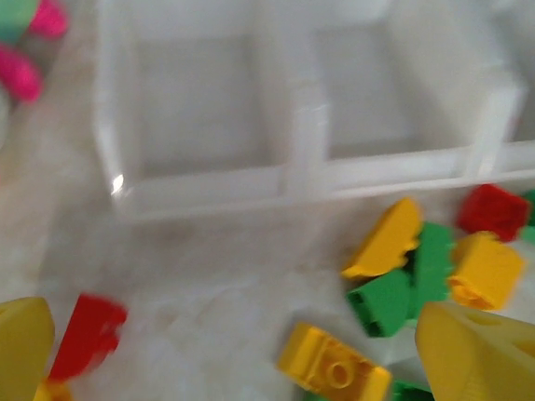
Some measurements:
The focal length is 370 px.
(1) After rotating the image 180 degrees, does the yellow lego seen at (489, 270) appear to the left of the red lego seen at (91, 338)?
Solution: Yes
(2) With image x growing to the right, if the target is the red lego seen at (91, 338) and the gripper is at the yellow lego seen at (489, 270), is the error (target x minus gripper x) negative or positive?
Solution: Negative
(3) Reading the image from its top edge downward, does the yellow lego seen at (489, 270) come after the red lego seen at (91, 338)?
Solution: No
